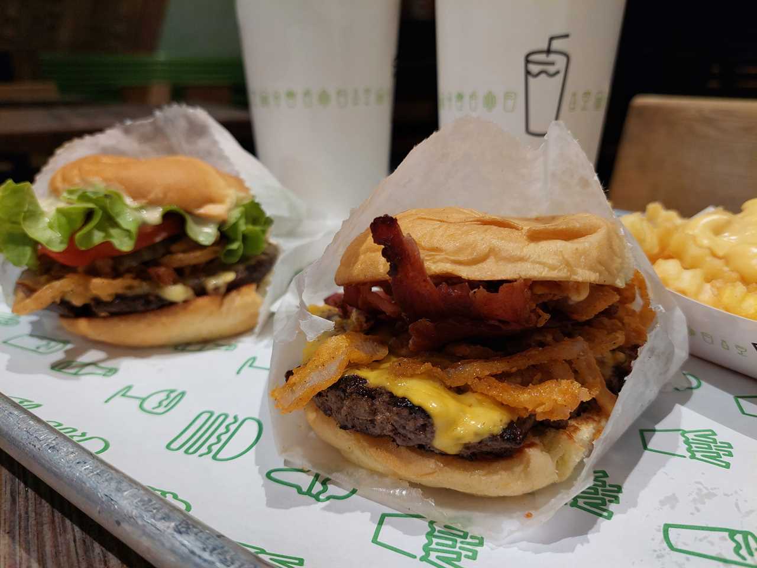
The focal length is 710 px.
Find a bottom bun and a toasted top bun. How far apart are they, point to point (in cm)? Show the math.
Bottom bun: pixel (466, 473), depth ≈ 22.5 cm
Toasted top bun: pixel (500, 248), depth ≈ 22.9 cm
Difference in the image plane ≈ 7.3 cm
Depth difference = 22.9 − 22.5 = 0.4 cm
Straight-line distance = √(difference in the image plane² + depth difference²) = √(7.3² + 0.4²) = 7.3 cm
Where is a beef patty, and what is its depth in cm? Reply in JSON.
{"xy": [192, 281], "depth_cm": 34.8}
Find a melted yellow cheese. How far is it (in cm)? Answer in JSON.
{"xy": [443, 407], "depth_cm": 21.9}
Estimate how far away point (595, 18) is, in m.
0.364
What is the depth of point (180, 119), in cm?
42.0
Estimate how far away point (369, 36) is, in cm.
44.6
